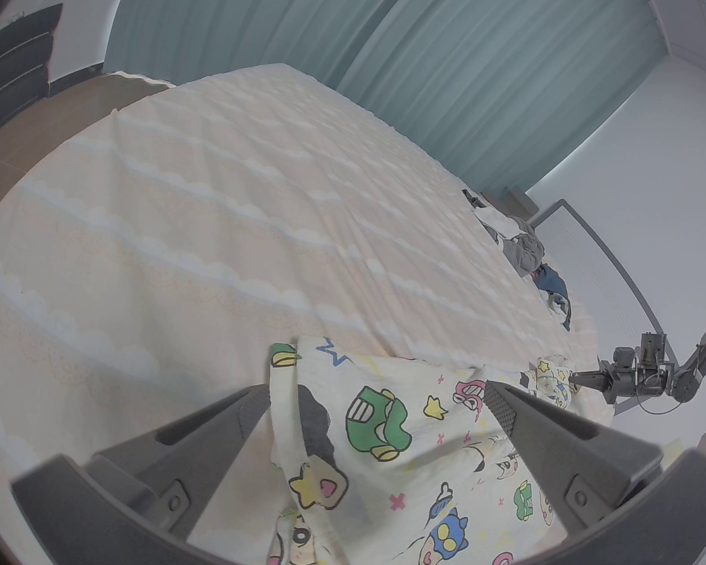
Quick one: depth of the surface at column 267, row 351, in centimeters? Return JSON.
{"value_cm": 14.2}
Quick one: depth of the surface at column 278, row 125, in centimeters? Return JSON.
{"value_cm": 33.2}
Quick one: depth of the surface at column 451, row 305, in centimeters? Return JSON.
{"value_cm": 29.1}
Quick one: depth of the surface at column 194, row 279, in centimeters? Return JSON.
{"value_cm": 14.0}
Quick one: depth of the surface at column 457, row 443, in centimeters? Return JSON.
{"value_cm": 14.1}
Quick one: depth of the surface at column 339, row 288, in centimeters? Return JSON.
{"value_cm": 20.5}
